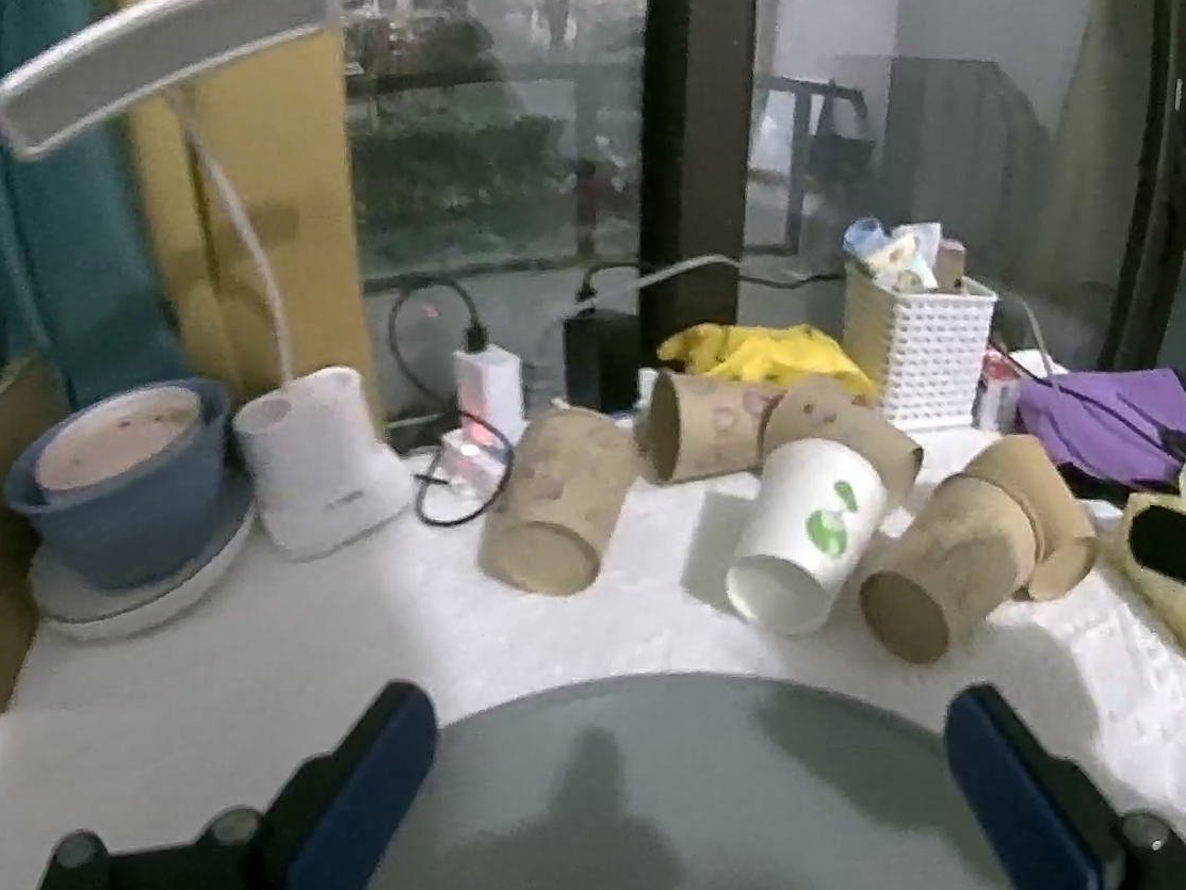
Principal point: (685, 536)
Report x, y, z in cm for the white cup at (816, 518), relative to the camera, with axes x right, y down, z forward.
(6.1, 0.2, 30.1)
